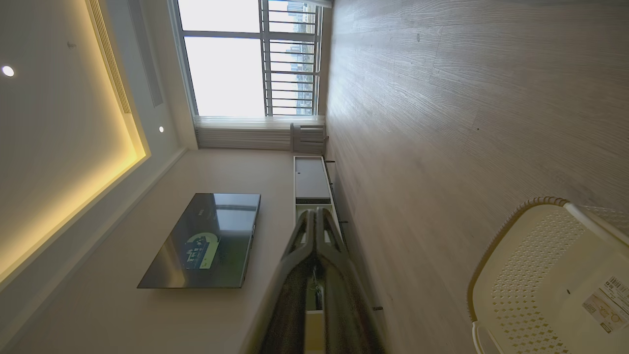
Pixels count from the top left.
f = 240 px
What is the depth value of the point at column 538, row 207 (metres)? Just the number. 0.36
The point at column 277, row 136 is how far from the point at column 538, row 207 (metres)? Just the number. 3.52
At what distance from the camera does the point at column 158, row 274 appear (metres)? Just the number. 1.81
How much farther off is the point at column 274, row 128 than the point at column 353, row 221 (metres)? Just the number. 1.50
Which is further off, the point at column 277, row 136 or the point at column 158, row 206? point at column 277, row 136
